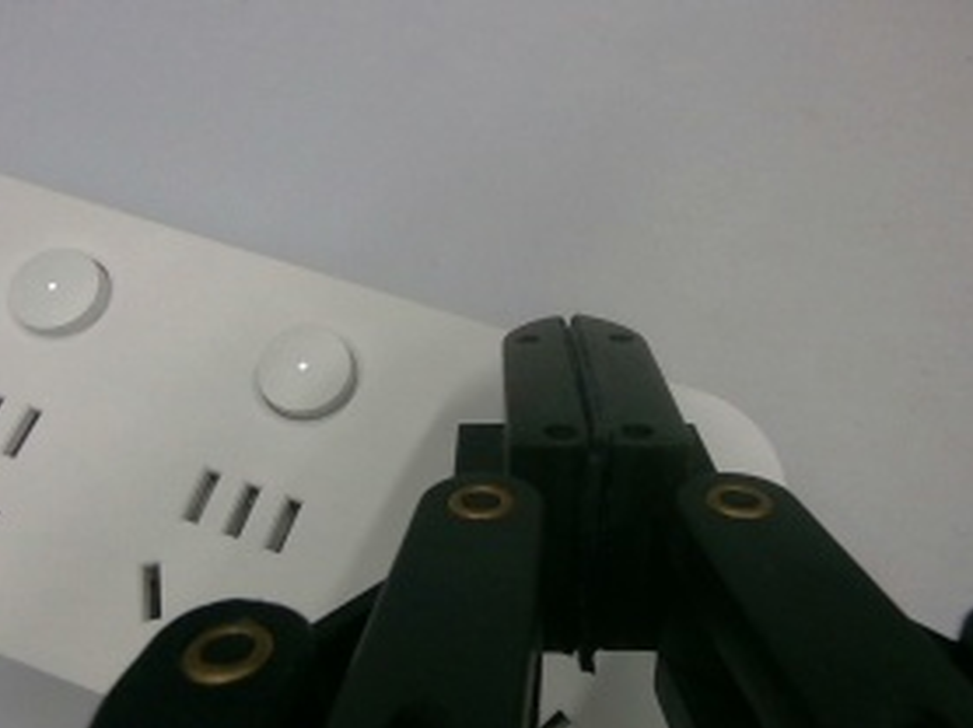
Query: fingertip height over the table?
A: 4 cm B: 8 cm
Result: A: 4 cm
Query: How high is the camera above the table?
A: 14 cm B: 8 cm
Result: A: 14 cm
